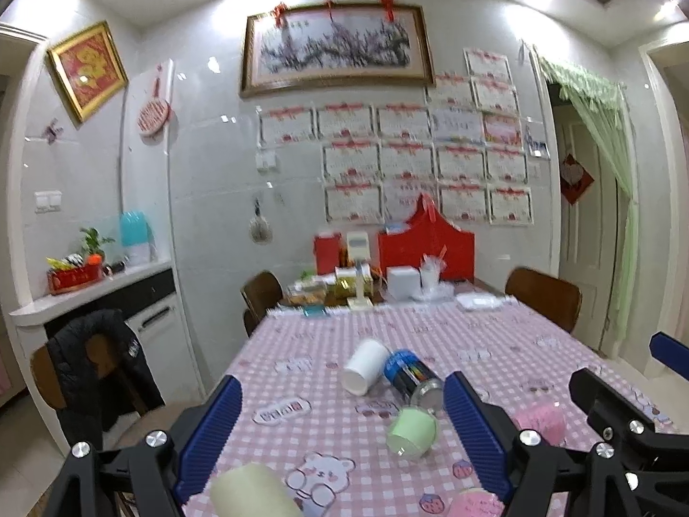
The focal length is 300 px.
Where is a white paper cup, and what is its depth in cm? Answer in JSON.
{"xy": [364, 368], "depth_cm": 47.7}
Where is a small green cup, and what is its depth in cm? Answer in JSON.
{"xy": [412, 435], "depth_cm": 32.3}
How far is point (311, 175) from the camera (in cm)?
130.1
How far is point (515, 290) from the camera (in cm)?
106.0
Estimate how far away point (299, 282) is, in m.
1.047
